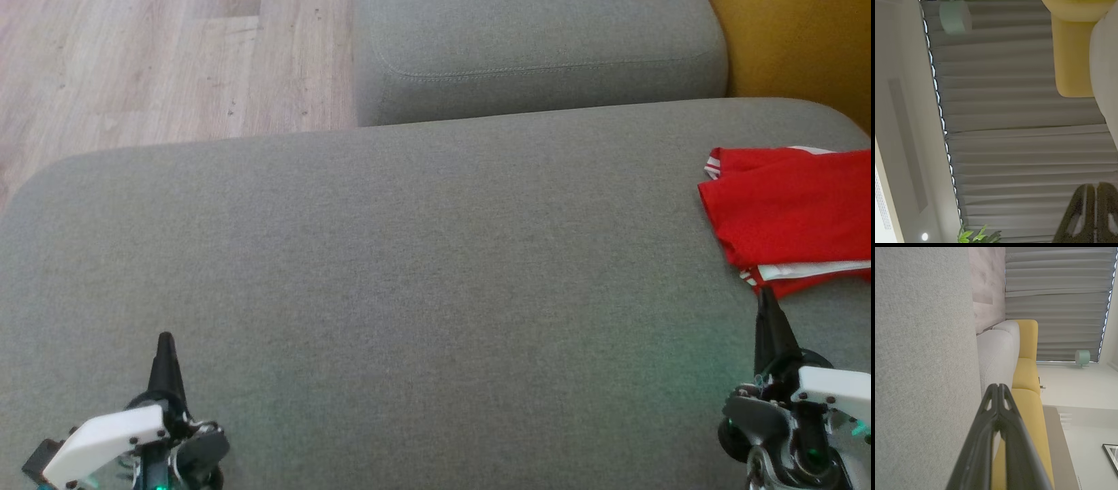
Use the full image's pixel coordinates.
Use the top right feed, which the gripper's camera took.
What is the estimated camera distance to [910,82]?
4.125 m

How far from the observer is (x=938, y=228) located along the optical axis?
175.95 inches

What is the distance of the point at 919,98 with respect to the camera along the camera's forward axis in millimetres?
4147

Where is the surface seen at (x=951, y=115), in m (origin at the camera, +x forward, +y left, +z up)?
(4.152, 0.497, 0.058)

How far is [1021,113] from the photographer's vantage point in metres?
3.927

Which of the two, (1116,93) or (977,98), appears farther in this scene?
(977,98)

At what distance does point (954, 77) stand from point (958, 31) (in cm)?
75.3

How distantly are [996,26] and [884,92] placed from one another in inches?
51.68

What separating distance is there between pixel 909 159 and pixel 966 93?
38.69 inches

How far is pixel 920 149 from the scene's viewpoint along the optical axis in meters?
4.268

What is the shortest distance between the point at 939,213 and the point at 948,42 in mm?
2116

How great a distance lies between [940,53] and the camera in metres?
4.011

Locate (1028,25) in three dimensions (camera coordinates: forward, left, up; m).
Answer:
(3.702, -0.351, 1.025)

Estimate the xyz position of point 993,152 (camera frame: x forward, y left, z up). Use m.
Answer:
(4.109, 0.037, -0.369)

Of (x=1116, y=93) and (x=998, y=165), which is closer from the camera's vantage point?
(x=1116, y=93)

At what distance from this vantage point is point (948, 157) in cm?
424.3

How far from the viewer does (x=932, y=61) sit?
4.055 metres

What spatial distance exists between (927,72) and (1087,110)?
1823 millimetres

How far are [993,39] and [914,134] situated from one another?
1433 mm

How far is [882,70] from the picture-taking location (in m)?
3.696
